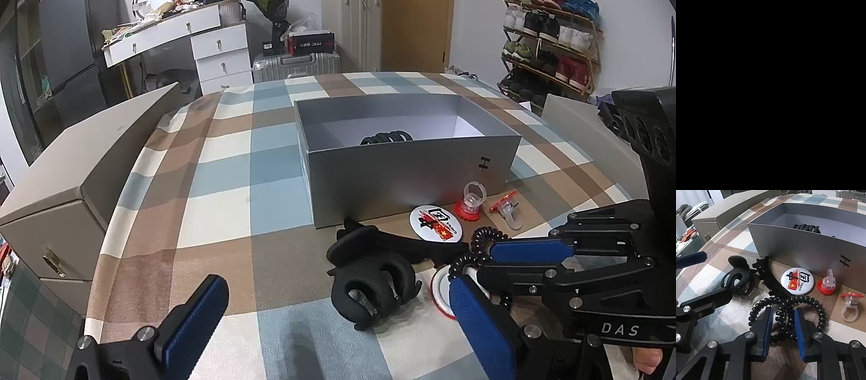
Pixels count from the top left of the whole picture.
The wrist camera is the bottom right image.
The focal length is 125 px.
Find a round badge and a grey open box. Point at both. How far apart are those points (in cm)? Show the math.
Round badge: pixel (799, 281), depth ≈ 15.6 cm
Grey open box: pixel (821, 251), depth ≈ 13.2 cm
Offset across the image ≈ 4.0 cm
Depth offset = 15.6 − 13.2 = 2.4 cm
Total distance = √(offset across the image² + depth offset²) = √(4.0² + 2.4²) = 4.7 cm
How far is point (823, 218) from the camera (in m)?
0.191
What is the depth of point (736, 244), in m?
0.256
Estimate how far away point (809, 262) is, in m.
0.156
